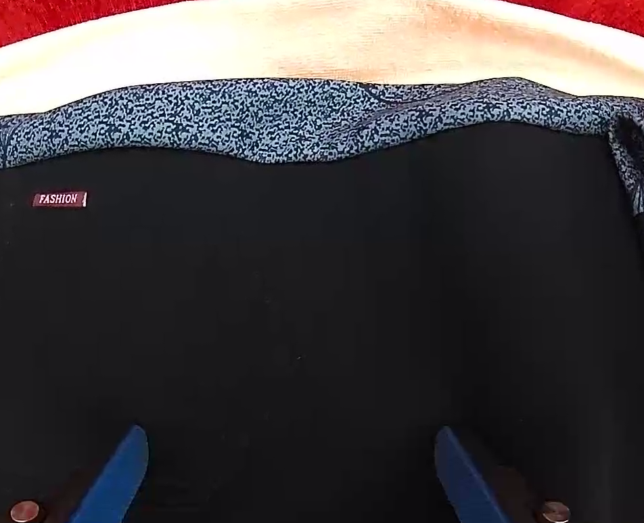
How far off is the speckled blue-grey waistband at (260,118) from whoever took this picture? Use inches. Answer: It's roughly 5.7 in from the lens.
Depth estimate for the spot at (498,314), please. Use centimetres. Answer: 11.9 cm.
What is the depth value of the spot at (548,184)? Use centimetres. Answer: Approximately 13.4 cm.
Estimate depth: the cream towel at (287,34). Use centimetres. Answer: It's about 16.5 cm away.
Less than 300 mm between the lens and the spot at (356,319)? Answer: Yes
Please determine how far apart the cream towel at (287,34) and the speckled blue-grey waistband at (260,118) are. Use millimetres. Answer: ~54 mm
